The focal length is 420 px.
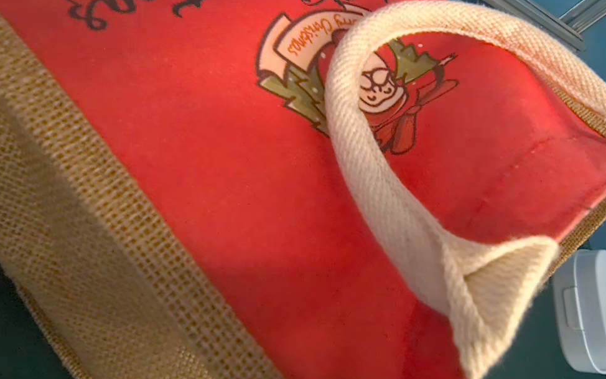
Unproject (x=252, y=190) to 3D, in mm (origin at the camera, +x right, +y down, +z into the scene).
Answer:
(-14, 0, 137)

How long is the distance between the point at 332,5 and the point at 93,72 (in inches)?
4.03

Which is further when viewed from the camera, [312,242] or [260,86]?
[260,86]

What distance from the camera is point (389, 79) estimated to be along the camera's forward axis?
185mm

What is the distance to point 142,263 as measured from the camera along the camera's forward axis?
0.385 feet

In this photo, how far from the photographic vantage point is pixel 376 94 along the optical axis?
0.602ft

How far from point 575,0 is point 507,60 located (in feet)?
2.078

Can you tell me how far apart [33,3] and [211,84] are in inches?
2.20

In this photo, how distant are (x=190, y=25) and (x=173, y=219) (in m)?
0.075

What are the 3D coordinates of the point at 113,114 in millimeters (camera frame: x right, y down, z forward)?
(-52, -21, 137)

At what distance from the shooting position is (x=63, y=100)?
13.3 cm

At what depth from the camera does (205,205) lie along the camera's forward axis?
130mm

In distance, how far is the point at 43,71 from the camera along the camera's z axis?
13.6 centimetres

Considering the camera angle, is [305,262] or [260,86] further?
[260,86]

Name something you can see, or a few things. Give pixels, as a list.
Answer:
- pale blue alarm clock [590,312]

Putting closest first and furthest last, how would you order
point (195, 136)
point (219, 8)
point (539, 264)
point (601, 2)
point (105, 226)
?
1. point (539, 264)
2. point (105, 226)
3. point (195, 136)
4. point (219, 8)
5. point (601, 2)

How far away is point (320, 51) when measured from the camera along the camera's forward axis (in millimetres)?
178

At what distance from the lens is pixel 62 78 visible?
0.140 meters
